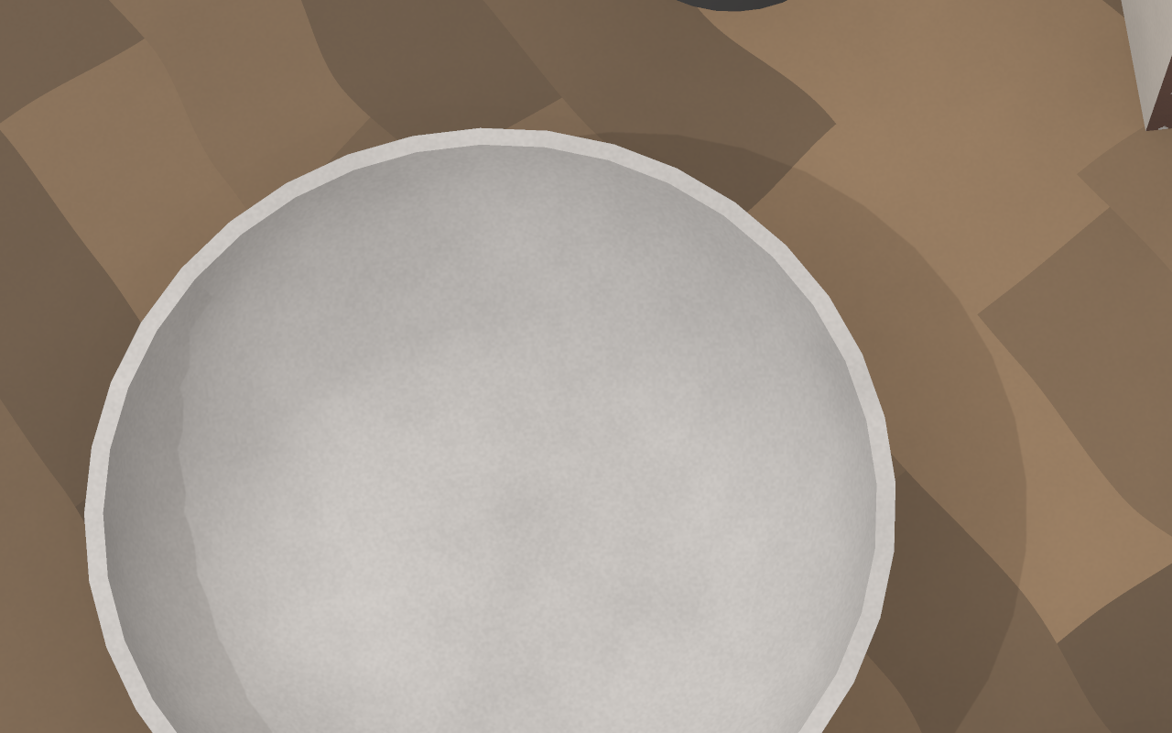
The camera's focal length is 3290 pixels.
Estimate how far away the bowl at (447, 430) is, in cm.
52.5
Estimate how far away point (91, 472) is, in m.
0.524
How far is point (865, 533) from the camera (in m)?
0.523
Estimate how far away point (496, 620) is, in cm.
54.4
